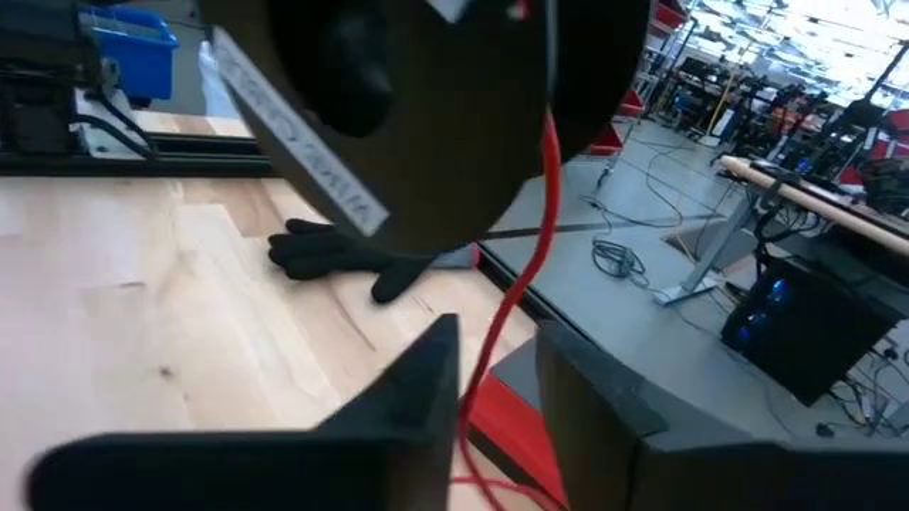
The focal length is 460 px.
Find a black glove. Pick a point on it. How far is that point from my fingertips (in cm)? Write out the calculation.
Where the fingertips would meet: at (502, 335), depth ≈ 10.9 cm
Black glove: at (314, 250), depth ≈ 42.7 cm
Forward = object depth - fingertip depth = 42.7 - 10.9 = 31.8 cm
Right of the fingertips ≈ -14.4 cm
Down from the fingertips ≈ -2.5 cm
Straight-line distance = sqrt(forward^2 + right^2 + down^2) = sqrt(31.8^2 + (-14.4)^2 + (-2.5)^2) = 35.0 cm
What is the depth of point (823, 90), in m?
3.993
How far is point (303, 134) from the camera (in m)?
0.078
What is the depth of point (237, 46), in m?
0.076
